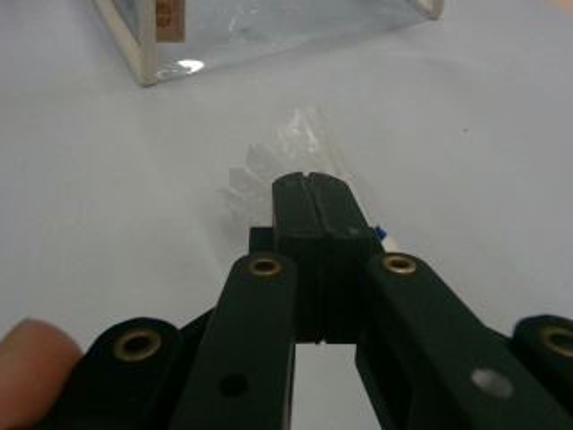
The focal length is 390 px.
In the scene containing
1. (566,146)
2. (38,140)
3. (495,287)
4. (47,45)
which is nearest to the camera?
(495,287)

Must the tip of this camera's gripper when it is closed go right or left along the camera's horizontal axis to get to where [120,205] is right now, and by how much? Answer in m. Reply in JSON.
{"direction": "left", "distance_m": 0.091}

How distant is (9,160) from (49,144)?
0.83 inches

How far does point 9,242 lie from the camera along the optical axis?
178mm

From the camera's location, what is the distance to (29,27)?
0.912ft

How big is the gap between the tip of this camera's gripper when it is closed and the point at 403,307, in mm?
50

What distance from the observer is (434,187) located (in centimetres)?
21.8

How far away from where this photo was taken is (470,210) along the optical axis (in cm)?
21.0

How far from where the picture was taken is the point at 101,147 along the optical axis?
0.216 meters

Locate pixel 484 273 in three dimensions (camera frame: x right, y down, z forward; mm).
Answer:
(95, 28, 188)

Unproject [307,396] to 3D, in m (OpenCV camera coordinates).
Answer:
(0.008, 0.070, 0.150)

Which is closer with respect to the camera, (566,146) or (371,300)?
(371,300)

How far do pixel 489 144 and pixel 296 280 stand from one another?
216mm

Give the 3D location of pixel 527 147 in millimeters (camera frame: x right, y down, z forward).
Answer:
(149, -42, 242)

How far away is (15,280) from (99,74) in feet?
0.488

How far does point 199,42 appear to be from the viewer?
0.921 feet

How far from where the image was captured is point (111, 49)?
0.887 feet

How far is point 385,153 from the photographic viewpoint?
23.1 cm

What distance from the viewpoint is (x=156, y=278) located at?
17.4cm

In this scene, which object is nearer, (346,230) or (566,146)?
(346,230)

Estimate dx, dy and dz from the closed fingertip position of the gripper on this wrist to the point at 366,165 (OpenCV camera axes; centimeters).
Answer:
(3.9, -3.5, 11.1)

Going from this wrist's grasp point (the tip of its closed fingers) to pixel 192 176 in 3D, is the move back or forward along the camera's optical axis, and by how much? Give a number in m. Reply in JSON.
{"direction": "forward", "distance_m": 0.097}

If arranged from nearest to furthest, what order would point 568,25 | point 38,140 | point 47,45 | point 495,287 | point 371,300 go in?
point 371,300
point 495,287
point 38,140
point 47,45
point 568,25

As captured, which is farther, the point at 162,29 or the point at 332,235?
the point at 162,29

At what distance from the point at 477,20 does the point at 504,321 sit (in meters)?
0.271

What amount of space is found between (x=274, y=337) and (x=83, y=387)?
2.7 cm

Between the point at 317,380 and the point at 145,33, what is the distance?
0.683ft
